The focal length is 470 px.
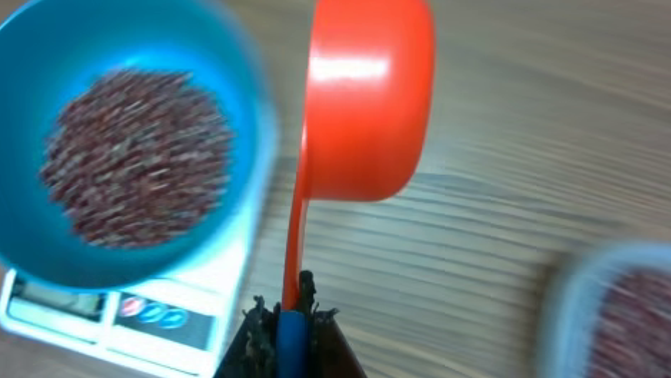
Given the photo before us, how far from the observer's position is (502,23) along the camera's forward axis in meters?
0.349

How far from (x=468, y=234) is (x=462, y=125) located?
7.7 cm

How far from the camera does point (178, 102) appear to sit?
290 millimetres

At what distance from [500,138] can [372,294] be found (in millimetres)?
142

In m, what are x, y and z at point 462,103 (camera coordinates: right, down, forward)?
(0.092, -0.062, 0.340)

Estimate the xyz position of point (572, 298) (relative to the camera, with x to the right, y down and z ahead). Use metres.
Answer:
(0.122, 0.056, 0.251)

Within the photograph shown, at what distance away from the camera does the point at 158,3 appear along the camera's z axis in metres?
0.251

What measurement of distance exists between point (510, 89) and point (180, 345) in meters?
0.289

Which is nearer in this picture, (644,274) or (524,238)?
(644,274)

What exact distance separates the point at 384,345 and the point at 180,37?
0.239 m

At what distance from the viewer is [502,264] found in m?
0.326

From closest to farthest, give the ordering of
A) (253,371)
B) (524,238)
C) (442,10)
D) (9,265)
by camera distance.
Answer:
(253,371)
(9,265)
(524,238)
(442,10)

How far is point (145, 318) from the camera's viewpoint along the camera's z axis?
0.981ft

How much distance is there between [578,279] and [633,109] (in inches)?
6.37

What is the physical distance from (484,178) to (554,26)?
5.06 inches

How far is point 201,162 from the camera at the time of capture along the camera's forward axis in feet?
0.930

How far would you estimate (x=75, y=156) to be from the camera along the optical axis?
276 millimetres

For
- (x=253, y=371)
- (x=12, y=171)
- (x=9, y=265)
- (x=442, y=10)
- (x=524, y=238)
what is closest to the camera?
(x=253, y=371)

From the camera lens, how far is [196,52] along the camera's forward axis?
28.2cm

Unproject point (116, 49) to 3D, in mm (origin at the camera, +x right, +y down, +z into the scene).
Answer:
(-142, -90, 287)

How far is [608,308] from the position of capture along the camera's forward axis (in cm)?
28.2

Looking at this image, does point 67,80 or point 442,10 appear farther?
point 442,10
